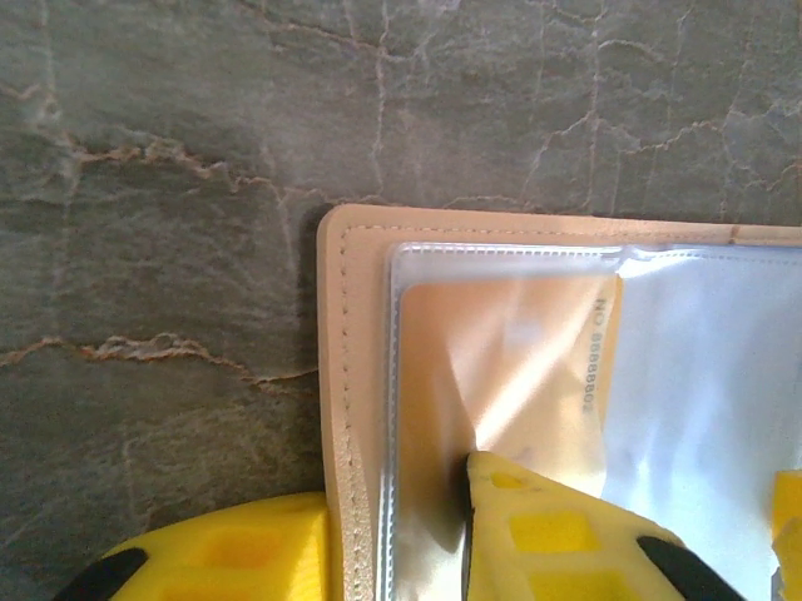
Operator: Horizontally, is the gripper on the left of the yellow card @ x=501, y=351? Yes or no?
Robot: yes
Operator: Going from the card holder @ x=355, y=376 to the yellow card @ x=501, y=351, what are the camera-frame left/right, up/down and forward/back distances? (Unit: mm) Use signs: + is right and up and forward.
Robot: (+27, +3, +11)
